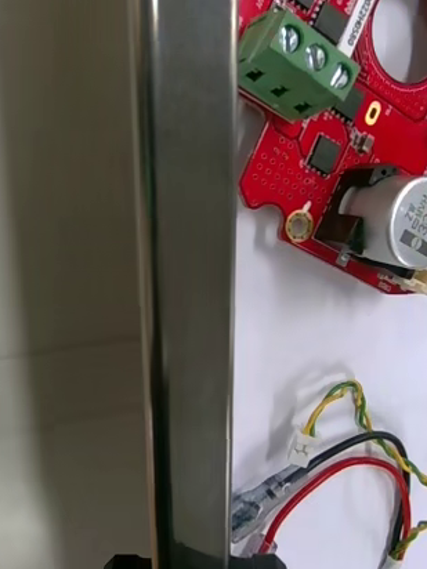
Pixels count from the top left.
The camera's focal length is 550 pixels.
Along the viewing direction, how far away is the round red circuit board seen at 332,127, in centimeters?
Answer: 12.3 cm
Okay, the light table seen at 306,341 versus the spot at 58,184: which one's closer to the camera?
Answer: the spot at 58,184
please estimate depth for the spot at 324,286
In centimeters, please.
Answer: 13.0 cm
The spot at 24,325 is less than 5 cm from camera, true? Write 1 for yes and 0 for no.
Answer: 0
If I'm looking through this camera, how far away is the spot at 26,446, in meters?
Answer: 0.100 m
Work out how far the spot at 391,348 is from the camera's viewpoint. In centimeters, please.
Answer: 15.0 cm
